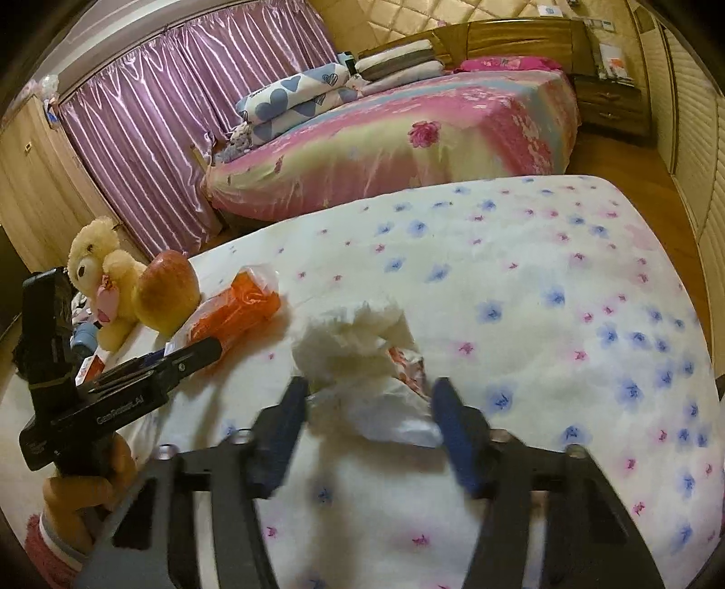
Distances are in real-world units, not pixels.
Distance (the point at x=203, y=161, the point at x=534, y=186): 206 centimetres
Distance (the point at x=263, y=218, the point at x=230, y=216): 68 centimetres
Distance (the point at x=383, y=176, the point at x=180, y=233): 221 centimetres
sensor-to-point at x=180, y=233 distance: 194 centimetres
